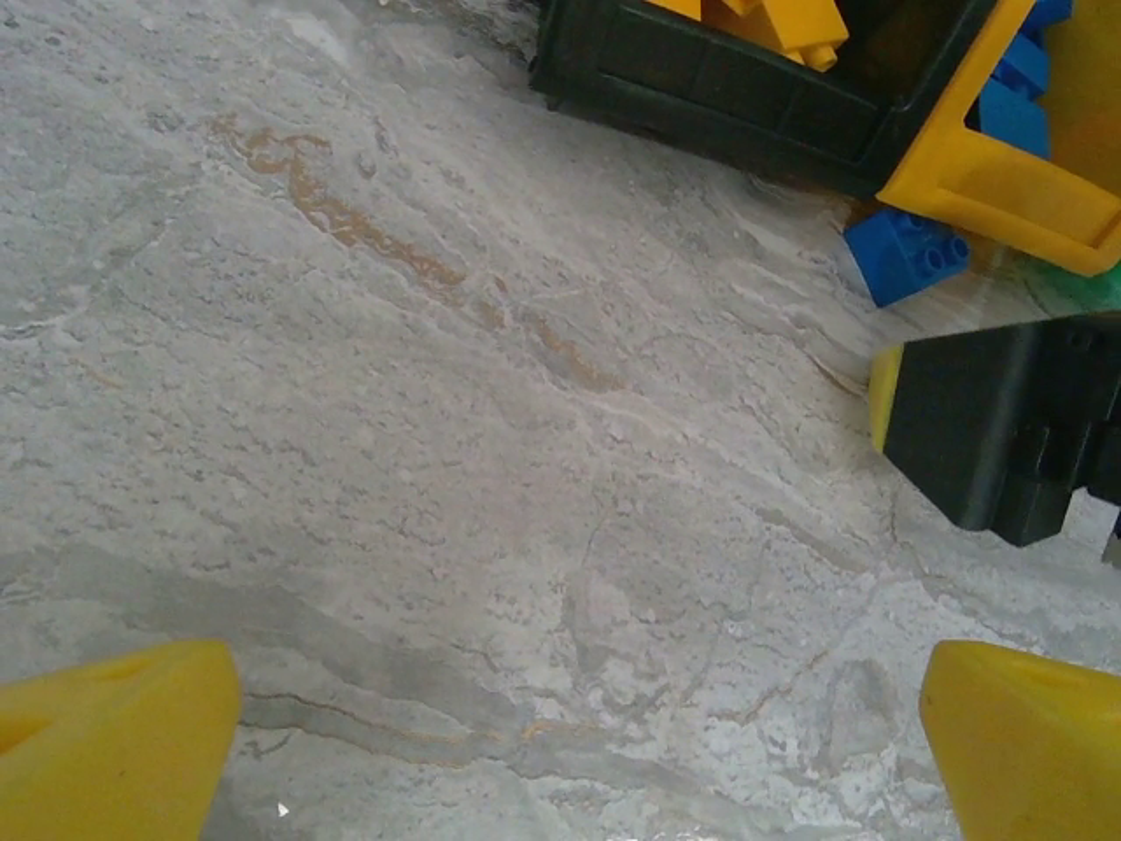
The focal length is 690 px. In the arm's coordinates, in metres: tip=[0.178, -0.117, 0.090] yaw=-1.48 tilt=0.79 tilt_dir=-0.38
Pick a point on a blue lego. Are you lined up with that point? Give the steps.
Blue lego: at (908, 254)
Going straight down, the gripper lands at: (437, 642)
Gap right in the picture ≈ 0.156 m
Gap up in the picture ≈ 0.124 m
Picture right, in the arm's axes = (cos(yaw), sin(yaw)) = (cos(-1.48), sin(-1.48)) = (0.091, -0.996)
Picture up, in the arm's axes = (-sin(yaw), cos(yaw)) = (0.996, 0.091)
Move = gap right * picture right + gap up * picture up = 0.156 * (0.091, -0.996) + 0.124 * (0.996, 0.091) = (0.138, -0.144) m
Goal = tip + move = (0.178, -0.117) + (0.138, -0.144) = (0.316, -0.261) m
Distance to move = sqrt(0.138^2 + (-0.144)^2) = 0.199 m
Lined up (within 0.02 m)? 0.199 >= 0.02, so no
